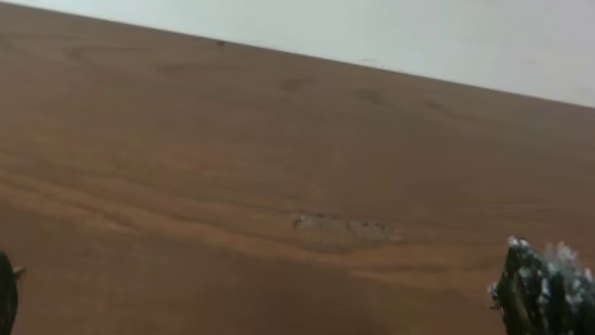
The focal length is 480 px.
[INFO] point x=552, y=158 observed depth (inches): 20
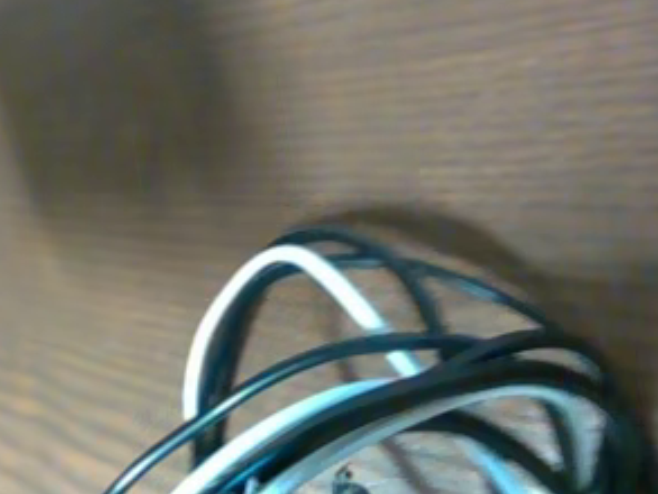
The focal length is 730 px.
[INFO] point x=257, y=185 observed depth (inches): 8
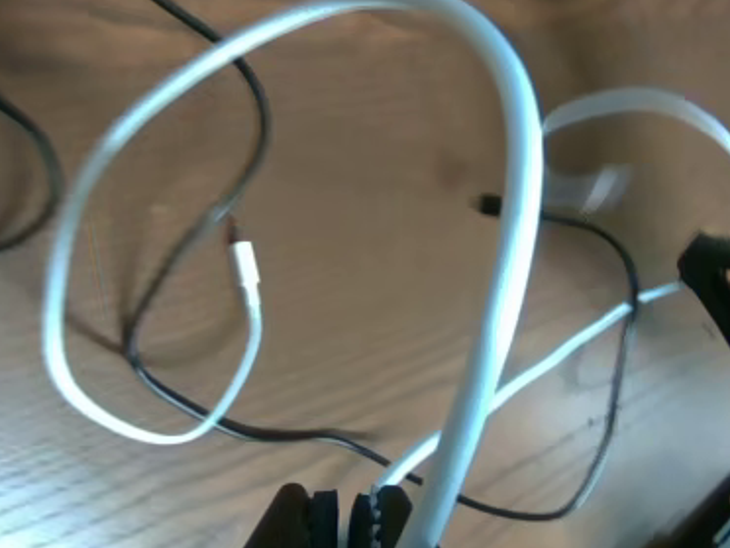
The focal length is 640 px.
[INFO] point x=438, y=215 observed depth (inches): 13
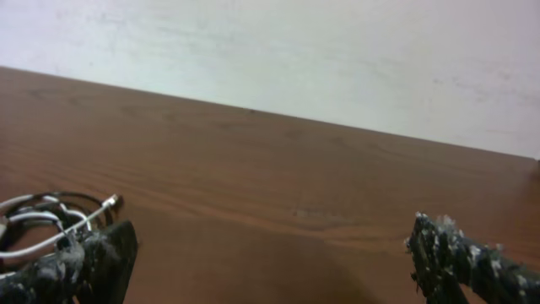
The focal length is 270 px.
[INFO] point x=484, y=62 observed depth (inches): 21
